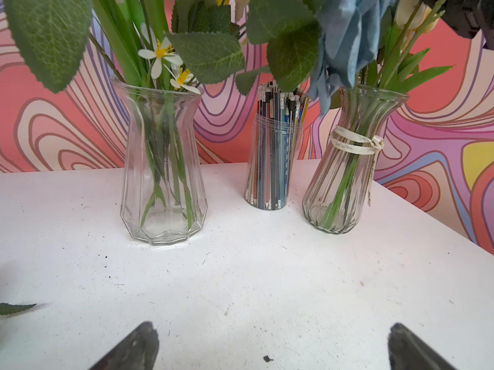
The gap from the gripper tips to the pencil cup is around 0.31m.
